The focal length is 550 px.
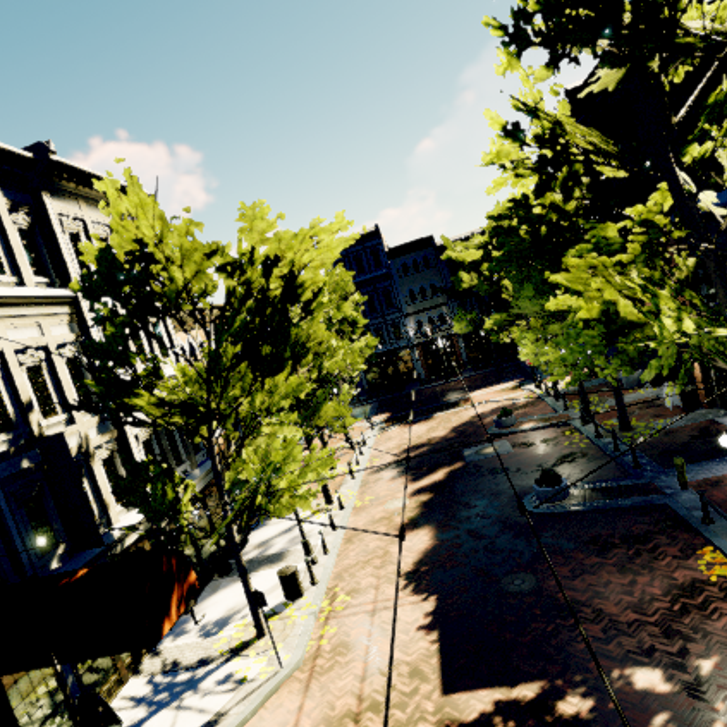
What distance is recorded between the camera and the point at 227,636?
47.4ft

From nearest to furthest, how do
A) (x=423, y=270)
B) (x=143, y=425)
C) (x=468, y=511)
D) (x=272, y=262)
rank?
(x=272, y=262) < (x=143, y=425) < (x=468, y=511) < (x=423, y=270)

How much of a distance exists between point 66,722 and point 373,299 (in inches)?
1687

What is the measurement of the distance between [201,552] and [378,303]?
1387 inches

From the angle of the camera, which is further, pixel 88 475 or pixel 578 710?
pixel 88 475

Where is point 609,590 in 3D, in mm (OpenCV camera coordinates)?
(5488, 5125, 12496)

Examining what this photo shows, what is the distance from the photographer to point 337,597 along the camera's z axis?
50.4ft

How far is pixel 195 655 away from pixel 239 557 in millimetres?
3009

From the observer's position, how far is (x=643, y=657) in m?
10.2

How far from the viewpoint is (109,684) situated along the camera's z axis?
42.0 feet

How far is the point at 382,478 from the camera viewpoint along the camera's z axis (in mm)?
25257

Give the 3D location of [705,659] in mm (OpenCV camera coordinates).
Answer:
(5985, 5220, 9818)

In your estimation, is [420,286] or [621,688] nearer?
[621,688]

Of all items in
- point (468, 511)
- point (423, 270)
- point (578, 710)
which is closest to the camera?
point (578, 710)

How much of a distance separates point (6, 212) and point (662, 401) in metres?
25.5

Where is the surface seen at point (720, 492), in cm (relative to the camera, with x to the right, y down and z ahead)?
(962, 353, 1542)

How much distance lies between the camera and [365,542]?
61.2 feet

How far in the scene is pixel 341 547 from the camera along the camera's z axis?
18.8 m

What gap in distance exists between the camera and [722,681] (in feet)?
30.3

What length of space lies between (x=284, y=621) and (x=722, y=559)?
10.6m

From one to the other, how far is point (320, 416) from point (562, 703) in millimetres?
14502

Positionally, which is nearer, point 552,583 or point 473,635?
point 473,635

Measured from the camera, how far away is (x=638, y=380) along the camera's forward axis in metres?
27.8
